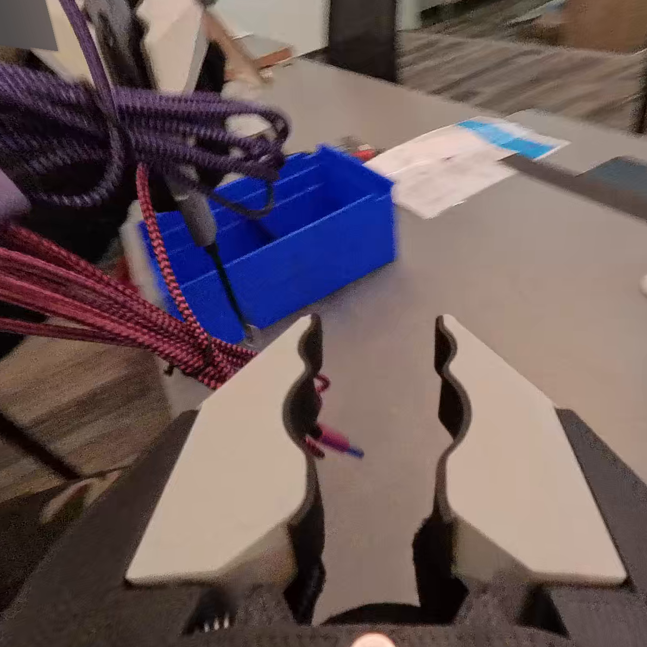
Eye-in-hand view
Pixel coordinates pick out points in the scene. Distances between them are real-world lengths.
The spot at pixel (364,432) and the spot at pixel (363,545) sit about 102 mm from each other.
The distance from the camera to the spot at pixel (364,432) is 387 mm.
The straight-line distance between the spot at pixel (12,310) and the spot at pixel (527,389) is 410 mm.
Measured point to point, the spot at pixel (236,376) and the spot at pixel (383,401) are 319 mm apart.
